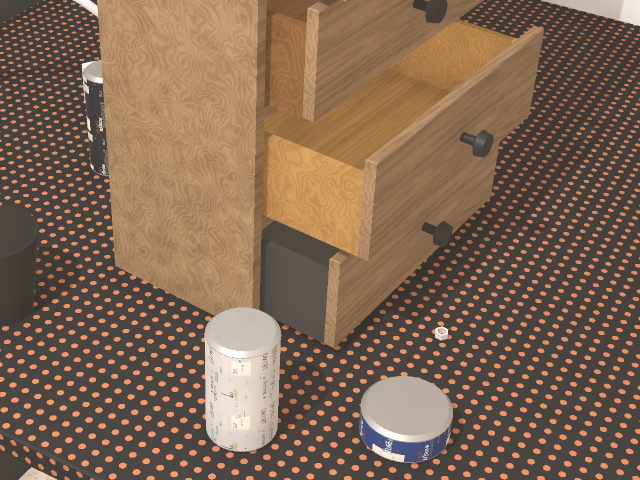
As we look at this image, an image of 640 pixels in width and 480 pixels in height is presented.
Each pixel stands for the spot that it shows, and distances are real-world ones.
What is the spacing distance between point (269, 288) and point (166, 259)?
119 millimetres

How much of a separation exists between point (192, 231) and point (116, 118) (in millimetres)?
134

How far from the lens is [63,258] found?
1.30 meters

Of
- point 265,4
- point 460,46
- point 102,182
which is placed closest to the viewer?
point 265,4

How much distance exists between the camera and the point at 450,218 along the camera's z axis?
4.332 feet

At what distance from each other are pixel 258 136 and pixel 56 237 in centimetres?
35.7

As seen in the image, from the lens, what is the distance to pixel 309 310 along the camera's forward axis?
1177 mm

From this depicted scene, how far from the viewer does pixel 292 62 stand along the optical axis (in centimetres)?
103.3

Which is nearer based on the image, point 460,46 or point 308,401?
point 308,401

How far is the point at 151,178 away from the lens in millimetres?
1185

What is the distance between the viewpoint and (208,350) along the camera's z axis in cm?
102.6

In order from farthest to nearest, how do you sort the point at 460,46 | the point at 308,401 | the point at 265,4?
the point at 460,46 → the point at 308,401 → the point at 265,4

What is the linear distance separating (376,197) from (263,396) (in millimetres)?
201

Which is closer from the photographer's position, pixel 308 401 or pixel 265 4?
pixel 265 4

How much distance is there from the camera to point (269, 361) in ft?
3.36

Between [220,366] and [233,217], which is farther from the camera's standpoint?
[233,217]

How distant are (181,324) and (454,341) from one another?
0.28 m

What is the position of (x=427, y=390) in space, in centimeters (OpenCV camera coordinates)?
(10.0, 14.0, 110.8)

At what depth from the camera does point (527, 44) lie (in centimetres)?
123.4

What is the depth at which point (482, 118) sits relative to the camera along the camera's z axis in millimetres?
1204

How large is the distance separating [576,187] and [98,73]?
23.18 inches

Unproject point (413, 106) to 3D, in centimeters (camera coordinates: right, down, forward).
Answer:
(10.4, -14.8, 132.4)

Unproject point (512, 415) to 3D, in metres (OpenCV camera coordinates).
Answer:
(0.183, 0.167, 1.137)
